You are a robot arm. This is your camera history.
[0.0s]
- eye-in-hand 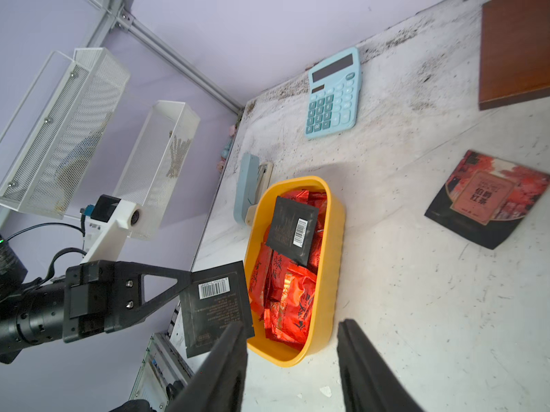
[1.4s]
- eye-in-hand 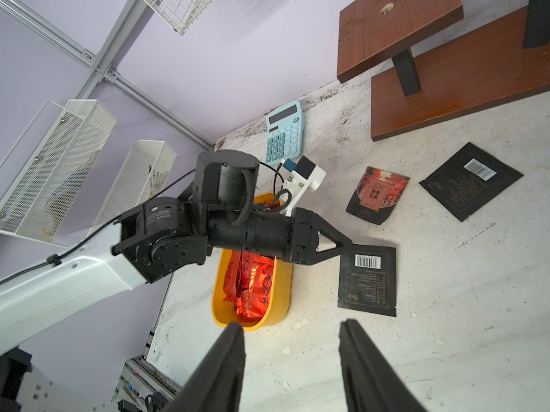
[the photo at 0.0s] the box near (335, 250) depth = 13 inches
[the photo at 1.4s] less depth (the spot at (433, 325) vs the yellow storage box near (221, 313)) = the spot at (433, 325)
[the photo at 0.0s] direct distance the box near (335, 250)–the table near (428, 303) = 5 inches
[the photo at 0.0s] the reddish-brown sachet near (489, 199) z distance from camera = 9 inches
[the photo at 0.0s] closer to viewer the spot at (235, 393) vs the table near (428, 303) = the spot at (235, 393)
